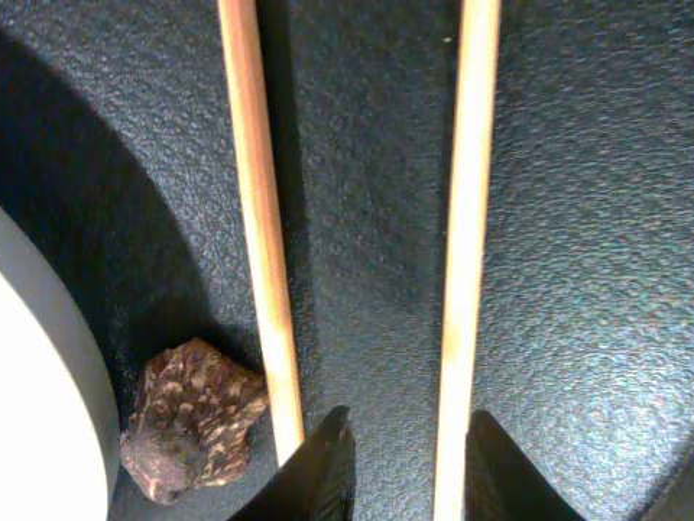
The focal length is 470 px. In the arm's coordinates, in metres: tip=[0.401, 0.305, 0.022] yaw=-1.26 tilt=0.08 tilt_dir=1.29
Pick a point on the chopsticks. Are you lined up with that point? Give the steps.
Chopsticks: pixel (250, 217)
Going straight down, the gripper lands at: (409, 358)
Error right in the image ≈ -0.034 m
Error up in the image ≈ 0.038 m
Image right, in the arm's axes = (cos(yaw), sin(yaw)) = (cos(-1.26), sin(-1.26)) = (0.306, -0.952)
Image up, in the arm's axes = (-sin(yaw), cos(yaw)) = (0.952, 0.306)
Move = error right × image right + error up × image up = -0.034 × (0.306, -0.952) + 0.038 × (0.952, 0.306) = (0.026, 0.044) m
Target = tip + move = (0.401, 0.305) + (0.026, 0.044) = (0.427, 0.349) m
Distance to move = √(0.026² + 0.044²) = 0.051 m
Lined up (within 0.02 m)? 0.051 ≥ 0.02, so no
